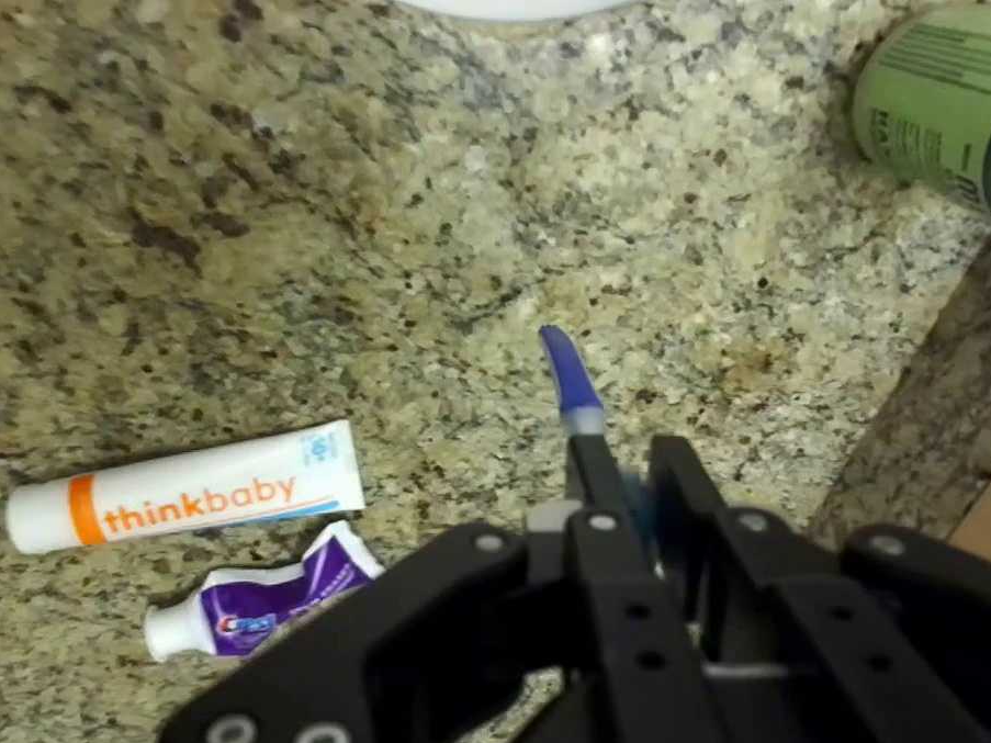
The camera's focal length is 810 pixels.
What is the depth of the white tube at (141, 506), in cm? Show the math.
Real size ~ 16.1 cm
Edges: (9, 534), (356, 463)
Size in the image = sqrt((356 - 9)**2 + (534 - 463)**2) = 354 px
Depth = focal length * real size / size in the image = 810 * 16.1 / 354 = 36.8 cm
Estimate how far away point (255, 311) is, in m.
0.36
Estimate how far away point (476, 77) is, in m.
0.33
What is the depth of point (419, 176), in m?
0.34
